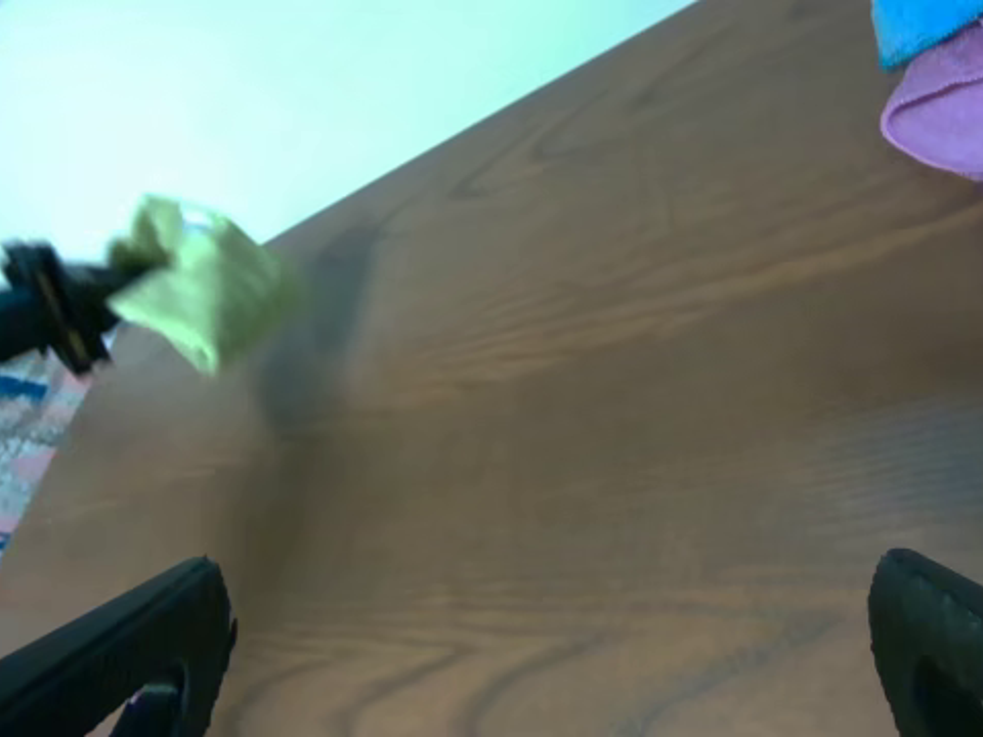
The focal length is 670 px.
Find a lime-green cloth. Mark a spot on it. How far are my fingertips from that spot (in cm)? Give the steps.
Where the fingertips would meet: at (535, 609), depth ≈ 9.5 cm
Lime-green cloth: at (211, 297), depth ≈ 50.5 cm
Forward = object depth - fingertip depth = 50.5 - 9.5 = 41.0 cm
Right of the fingertips ≈ -24.7 cm
Down from the fingertips ≈ -8.6 cm
Straight-line distance = √(forward² + right² + down²) = √(41.0² + (-24.7)² + (-8.6)²) = 48.6 cm
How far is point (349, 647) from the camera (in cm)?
42.7
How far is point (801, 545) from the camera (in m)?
0.303
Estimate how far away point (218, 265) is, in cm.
51.3
